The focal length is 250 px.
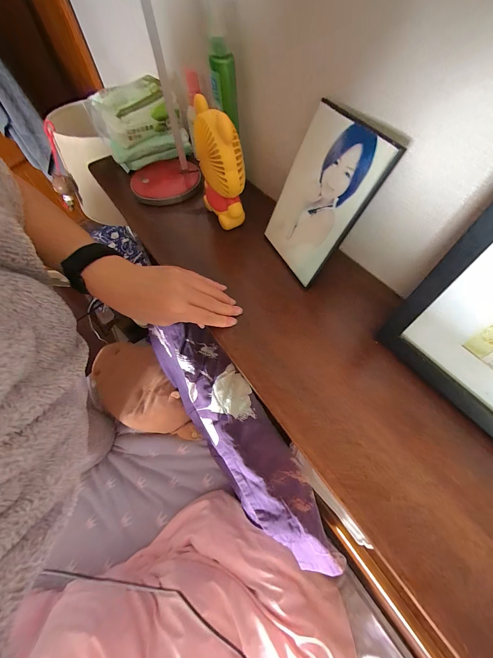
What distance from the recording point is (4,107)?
111.6 centimetres

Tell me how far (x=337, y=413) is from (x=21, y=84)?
189.7cm

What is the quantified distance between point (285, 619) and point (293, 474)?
0.272 m

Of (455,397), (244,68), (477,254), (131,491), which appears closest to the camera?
(477,254)

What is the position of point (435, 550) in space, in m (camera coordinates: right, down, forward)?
(0.163, 0.191, 0.219)

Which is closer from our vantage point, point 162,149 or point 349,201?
point 349,201

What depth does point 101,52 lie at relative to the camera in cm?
78.9

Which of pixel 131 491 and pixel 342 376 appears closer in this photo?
pixel 342 376

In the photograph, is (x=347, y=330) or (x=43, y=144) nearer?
(x=347, y=330)

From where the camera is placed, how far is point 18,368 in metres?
0.195

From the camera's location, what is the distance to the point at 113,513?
2.352ft

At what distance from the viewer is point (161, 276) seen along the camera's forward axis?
28.0cm

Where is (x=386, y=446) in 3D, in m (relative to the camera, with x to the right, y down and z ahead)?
(0.142, 0.120, 0.260)

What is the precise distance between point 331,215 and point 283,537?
0.494 metres

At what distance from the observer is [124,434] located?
2.790 feet

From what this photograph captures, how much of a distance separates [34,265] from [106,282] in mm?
70

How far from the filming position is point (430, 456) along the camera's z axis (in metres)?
0.253

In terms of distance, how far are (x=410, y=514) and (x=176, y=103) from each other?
2.372 ft

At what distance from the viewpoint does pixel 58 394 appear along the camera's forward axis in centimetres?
23.9

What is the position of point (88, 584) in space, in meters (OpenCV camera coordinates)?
(-0.337, 0.542, 0.542)

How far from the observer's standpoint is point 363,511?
23.6cm

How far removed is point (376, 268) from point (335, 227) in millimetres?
103

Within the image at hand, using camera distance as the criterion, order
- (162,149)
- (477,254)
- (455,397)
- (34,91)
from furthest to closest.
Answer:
(34,91) → (162,149) → (455,397) → (477,254)
